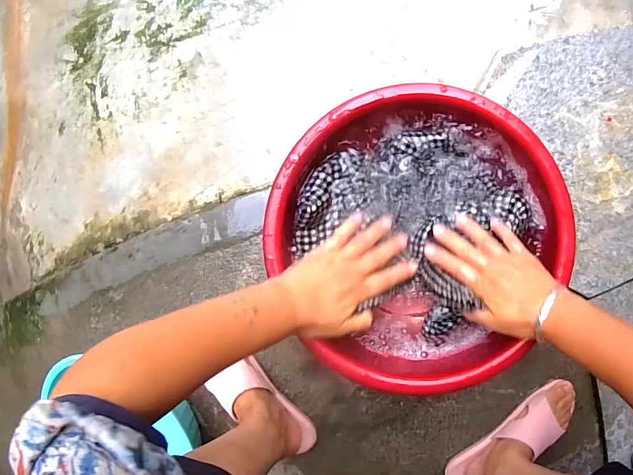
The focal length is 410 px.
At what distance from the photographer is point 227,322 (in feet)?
1.113

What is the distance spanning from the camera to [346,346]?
516 mm

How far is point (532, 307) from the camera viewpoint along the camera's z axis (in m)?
0.372

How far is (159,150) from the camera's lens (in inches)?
27.02

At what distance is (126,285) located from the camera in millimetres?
648

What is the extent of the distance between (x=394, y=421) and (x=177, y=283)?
0.414 m

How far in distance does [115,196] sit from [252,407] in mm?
477

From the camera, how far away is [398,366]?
518mm

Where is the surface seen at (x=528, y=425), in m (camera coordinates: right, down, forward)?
(0.312, 0.282, 0.505)

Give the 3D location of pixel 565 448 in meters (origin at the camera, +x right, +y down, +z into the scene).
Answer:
(0.425, 0.368, 0.545)

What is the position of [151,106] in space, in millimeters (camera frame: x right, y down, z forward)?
(-314, -245, 689)

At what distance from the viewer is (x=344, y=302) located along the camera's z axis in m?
0.431

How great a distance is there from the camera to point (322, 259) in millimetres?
448

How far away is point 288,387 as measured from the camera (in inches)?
24.37

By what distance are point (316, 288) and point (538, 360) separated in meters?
0.382

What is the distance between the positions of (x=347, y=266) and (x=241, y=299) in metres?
0.140

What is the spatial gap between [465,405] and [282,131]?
525 mm
